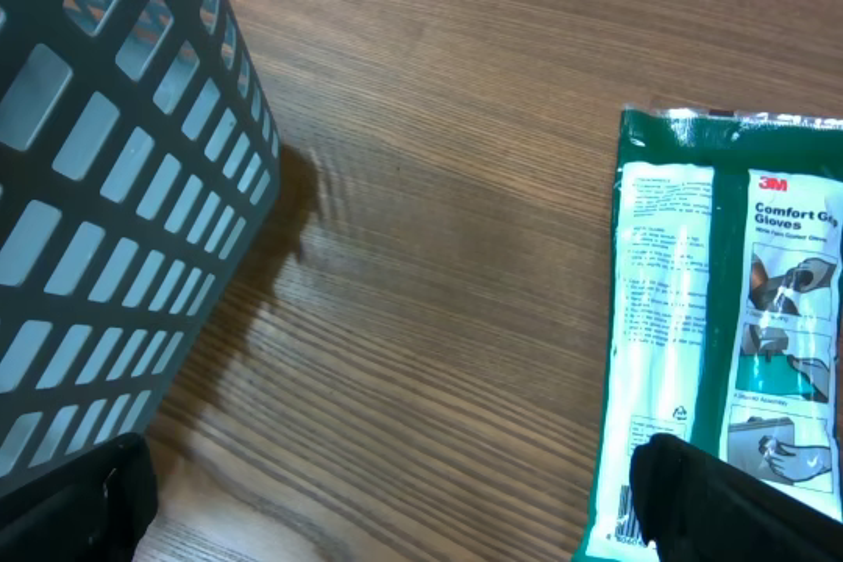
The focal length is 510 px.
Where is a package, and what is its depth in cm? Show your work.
Position in the image: (737, 181)
Edges: (610, 333), (836, 346)
Size in the image = √((836 - 610)² + (346 - 333)²) = 226 px
Actual size ≈ 12.5 cm
Distance from the camera = focal length · actual size / size in the image = 510 · 12.5 / 226 = 28.2 cm
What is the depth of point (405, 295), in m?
0.327
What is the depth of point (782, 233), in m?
0.295
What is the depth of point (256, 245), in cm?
34.2
